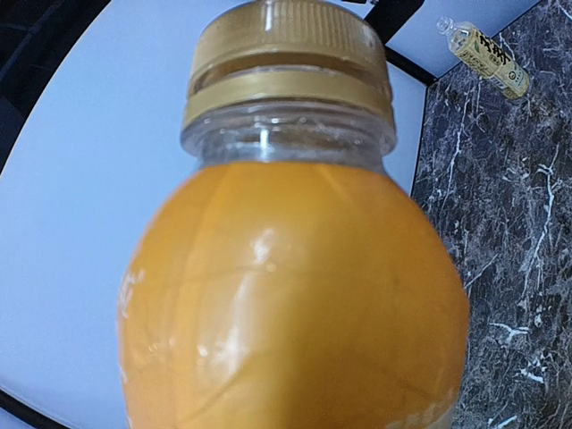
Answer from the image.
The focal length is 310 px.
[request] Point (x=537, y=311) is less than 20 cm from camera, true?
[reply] No.
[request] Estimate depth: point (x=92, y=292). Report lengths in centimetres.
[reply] 52.4 cm.
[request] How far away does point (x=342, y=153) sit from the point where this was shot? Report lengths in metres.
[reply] 0.061 m.
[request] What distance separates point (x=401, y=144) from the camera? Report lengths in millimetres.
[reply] 740 mm.
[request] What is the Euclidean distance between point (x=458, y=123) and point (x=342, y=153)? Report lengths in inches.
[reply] 26.7 in.
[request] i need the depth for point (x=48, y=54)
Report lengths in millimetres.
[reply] 1619 mm.
